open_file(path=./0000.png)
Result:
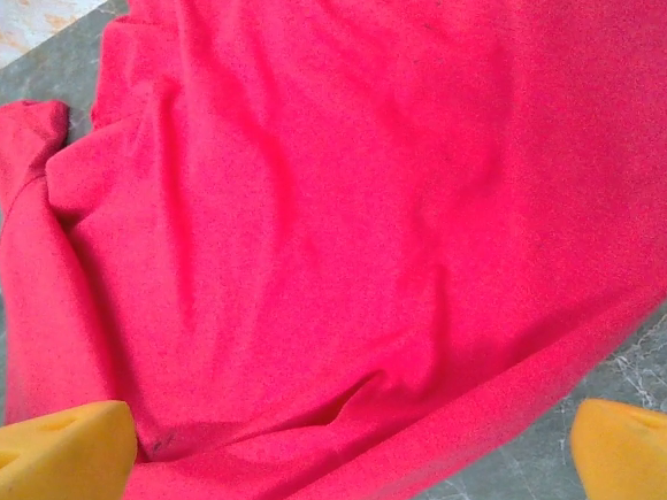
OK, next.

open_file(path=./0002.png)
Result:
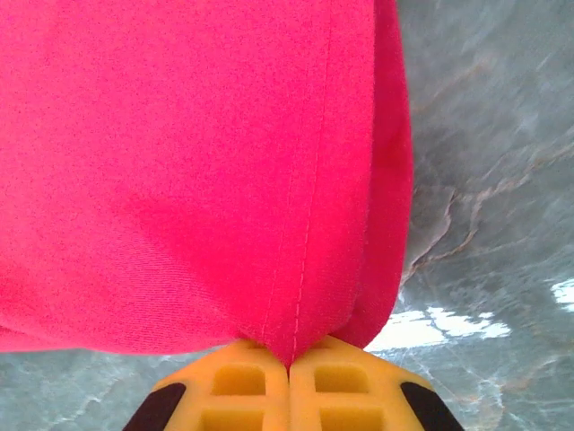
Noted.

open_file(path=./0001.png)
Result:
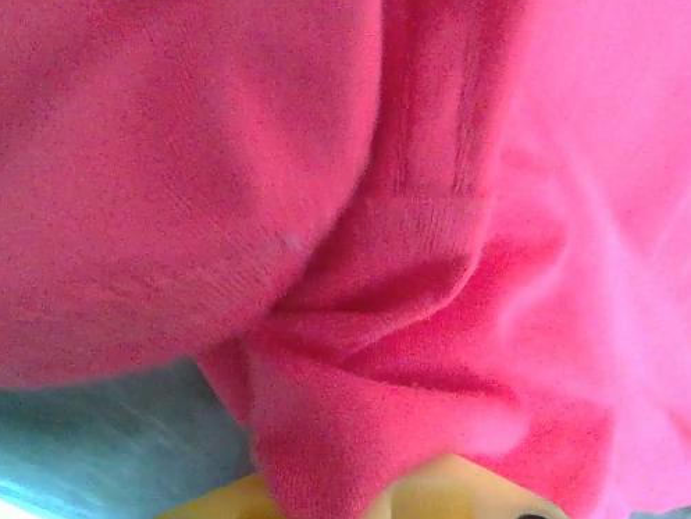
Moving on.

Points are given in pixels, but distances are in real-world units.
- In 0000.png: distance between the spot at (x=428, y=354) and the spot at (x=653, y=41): 147 millimeters
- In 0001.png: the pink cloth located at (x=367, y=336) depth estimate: 88 millimeters
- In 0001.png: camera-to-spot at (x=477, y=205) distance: 90 millimeters
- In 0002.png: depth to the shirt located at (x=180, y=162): 133 millimeters
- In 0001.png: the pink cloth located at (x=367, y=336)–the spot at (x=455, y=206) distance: 25 millimeters
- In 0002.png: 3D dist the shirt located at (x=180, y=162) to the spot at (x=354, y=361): 96 millimeters
